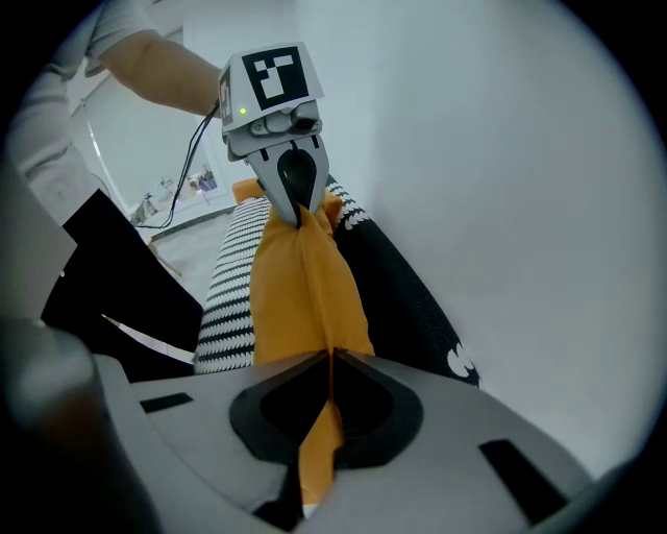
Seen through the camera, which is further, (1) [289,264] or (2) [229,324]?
(2) [229,324]

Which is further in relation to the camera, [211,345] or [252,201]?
[252,201]

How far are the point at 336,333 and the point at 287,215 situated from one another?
143mm

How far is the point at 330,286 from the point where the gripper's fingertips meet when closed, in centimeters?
4.9

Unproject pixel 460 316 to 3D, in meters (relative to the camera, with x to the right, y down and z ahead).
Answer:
(0.208, 0.081, 0.215)

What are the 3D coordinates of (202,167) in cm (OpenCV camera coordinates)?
(-144.9, -110.5, 124.5)

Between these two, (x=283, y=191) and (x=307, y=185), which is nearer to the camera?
(x=283, y=191)

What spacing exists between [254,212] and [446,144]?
43.93 inches

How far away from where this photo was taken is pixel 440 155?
17.8 cm

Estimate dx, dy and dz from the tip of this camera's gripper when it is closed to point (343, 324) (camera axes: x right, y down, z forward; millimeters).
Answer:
(14, -5, 20)

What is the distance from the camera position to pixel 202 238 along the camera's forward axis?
141.0cm

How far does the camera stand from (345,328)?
126 mm

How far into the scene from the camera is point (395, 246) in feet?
1.191

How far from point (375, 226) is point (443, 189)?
0.685 feet

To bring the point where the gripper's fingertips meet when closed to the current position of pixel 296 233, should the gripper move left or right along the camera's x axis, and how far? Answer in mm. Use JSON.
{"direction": "left", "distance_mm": 38}

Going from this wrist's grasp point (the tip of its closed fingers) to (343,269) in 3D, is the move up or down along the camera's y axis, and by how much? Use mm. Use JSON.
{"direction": "up", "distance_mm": 51}

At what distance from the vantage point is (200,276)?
107.1cm

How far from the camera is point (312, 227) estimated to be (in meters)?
0.161

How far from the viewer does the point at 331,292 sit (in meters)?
0.136

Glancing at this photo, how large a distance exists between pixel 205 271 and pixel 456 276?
156.0 cm

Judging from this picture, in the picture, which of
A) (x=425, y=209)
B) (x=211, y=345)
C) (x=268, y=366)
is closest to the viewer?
(x=268, y=366)

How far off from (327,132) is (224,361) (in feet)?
3.240

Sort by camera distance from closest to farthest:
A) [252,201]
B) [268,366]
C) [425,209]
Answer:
[268,366] < [425,209] < [252,201]

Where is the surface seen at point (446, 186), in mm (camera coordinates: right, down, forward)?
(166, -121, 189)

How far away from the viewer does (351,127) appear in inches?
15.20

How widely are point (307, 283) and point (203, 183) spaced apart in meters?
2.136

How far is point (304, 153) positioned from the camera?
0.163 metres
